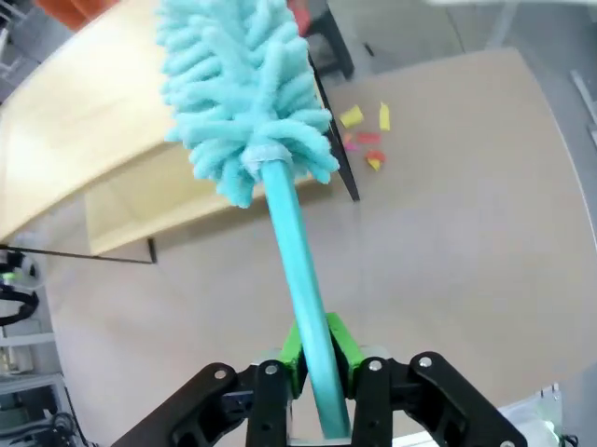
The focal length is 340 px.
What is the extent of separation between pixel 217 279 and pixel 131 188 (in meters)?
0.223

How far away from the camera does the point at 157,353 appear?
636 mm

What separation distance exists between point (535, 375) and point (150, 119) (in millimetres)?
601

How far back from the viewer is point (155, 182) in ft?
1.545

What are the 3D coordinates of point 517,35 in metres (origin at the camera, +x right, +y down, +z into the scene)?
(1.055, -0.915, 1.124)

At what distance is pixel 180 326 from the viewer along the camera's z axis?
0.621 meters

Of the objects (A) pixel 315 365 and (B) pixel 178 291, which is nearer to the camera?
(A) pixel 315 365

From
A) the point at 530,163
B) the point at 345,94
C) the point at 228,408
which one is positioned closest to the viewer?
the point at 228,408

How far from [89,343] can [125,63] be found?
71.0 centimetres

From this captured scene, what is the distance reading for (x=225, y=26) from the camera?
5.12 inches

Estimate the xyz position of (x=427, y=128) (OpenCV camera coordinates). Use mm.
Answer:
(219, -167, 493)

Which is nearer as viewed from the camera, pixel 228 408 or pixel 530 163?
pixel 228 408

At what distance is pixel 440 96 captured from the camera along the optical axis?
1.602 ft

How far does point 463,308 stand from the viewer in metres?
0.453

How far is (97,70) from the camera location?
0.923 feet

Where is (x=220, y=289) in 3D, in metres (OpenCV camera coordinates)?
(-0.124, 0.101, 0.598)

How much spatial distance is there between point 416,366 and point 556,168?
51.2 centimetres

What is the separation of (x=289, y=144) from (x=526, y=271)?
468 millimetres

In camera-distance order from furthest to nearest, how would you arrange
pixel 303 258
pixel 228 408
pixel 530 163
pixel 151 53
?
1. pixel 530 163
2. pixel 151 53
3. pixel 303 258
4. pixel 228 408

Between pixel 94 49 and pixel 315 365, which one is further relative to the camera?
pixel 94 49

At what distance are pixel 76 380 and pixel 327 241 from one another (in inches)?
30.02

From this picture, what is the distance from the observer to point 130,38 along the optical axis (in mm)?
267

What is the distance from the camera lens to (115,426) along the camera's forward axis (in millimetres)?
669
